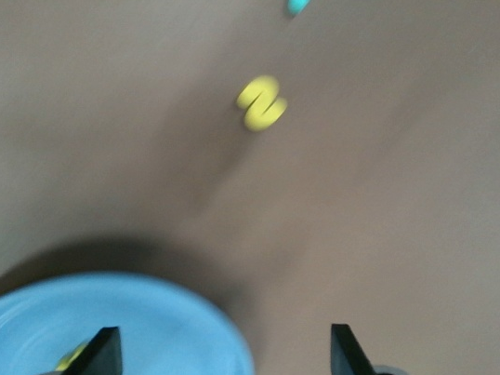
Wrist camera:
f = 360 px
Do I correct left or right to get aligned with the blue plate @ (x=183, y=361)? Left
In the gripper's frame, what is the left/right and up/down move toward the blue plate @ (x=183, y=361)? 3.6 centimetres left / 6.0 centimetres down
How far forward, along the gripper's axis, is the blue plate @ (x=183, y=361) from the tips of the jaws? 8.0 centimetres
